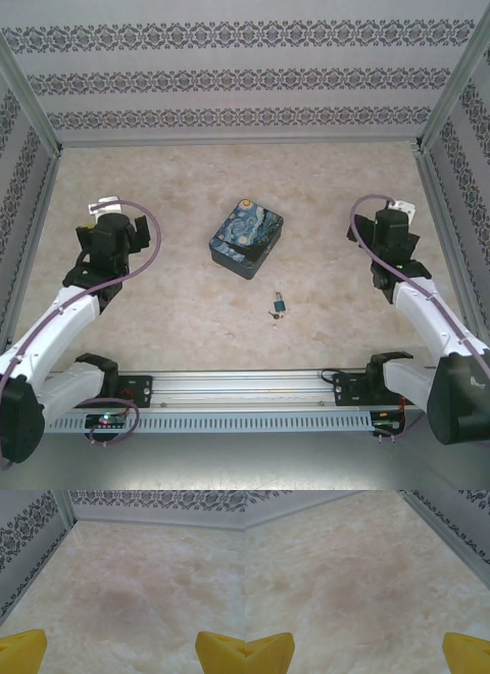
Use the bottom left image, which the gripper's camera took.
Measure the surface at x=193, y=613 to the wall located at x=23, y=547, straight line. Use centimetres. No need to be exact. 44
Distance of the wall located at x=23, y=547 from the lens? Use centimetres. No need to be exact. 40
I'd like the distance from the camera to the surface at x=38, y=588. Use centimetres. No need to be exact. 35
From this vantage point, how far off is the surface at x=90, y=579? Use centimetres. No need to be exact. 36
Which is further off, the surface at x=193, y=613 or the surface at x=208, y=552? surface at x=208, y=552
